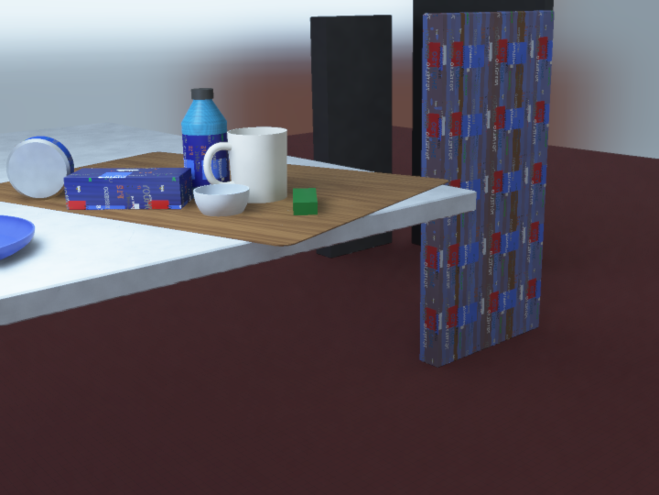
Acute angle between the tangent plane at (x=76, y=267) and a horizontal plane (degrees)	0°
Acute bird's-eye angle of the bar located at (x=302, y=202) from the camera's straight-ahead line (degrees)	2°
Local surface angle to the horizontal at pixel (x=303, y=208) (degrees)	90°
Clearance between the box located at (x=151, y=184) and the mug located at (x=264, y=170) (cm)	2.6 centimetres
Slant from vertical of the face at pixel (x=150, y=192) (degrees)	0°
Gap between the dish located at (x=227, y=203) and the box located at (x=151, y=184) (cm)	2.3 centimetres
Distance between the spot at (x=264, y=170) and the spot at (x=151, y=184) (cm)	14.7 centimetres
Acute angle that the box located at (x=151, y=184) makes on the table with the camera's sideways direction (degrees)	5°
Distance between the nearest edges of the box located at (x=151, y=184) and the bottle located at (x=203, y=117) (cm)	0.4 centimetres
